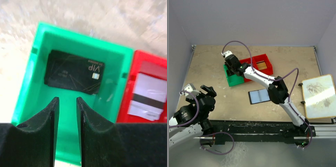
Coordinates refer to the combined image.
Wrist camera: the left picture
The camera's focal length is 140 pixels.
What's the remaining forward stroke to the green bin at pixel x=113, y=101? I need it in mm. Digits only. 7
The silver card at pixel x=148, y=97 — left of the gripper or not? No.
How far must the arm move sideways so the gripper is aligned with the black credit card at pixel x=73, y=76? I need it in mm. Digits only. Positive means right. 10
